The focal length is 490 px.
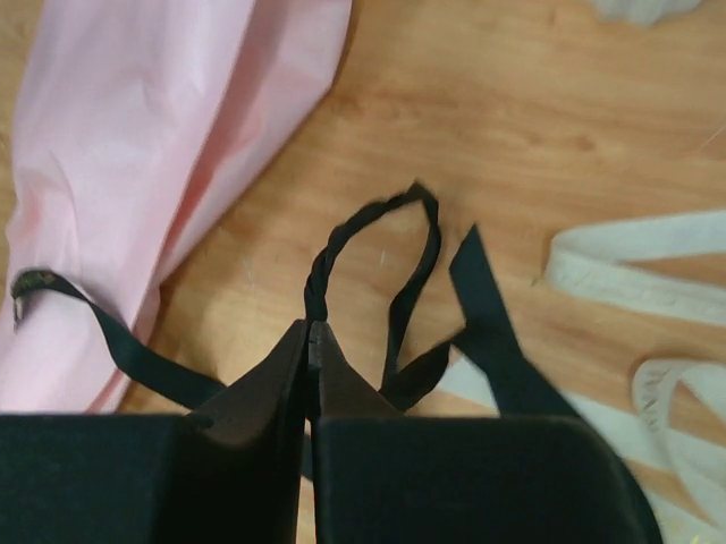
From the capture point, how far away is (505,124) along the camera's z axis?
306mm

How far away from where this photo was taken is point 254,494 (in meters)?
0.05

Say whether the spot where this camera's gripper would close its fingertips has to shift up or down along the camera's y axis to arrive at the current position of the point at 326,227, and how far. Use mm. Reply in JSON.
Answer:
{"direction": "up", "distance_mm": 48}

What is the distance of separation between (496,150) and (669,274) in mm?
120

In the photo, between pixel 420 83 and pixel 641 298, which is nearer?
pixel 641 298

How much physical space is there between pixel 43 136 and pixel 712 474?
0.42 meters

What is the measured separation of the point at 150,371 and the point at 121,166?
0.12 metres

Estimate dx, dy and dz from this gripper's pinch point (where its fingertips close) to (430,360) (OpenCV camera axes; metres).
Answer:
(0.056, 0.035, 0.150)

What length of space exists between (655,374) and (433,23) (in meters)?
0.25

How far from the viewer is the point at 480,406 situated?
29.2 cm

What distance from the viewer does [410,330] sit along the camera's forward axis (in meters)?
0.30

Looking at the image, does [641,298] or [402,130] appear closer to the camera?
[641,298]

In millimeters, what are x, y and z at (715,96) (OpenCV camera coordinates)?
(199, -100, 288)

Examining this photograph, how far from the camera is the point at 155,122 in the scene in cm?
25.6

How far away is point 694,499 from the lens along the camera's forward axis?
0.26m

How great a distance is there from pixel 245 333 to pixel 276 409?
0.817 feet

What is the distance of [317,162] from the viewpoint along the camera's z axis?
32.4 centimetres

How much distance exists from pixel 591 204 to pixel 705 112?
0.08m

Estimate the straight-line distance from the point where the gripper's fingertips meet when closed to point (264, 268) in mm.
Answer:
182

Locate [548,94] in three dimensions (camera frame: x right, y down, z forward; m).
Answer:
(0.113, -0.108, 0.303)

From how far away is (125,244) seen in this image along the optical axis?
0.907 feet

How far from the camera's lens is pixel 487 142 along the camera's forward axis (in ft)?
1.00

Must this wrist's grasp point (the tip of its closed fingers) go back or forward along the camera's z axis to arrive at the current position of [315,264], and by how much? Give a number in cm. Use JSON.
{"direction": "forward", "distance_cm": 16.4}

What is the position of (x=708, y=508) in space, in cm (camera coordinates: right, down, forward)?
(17.7, 12.2, 26.1)
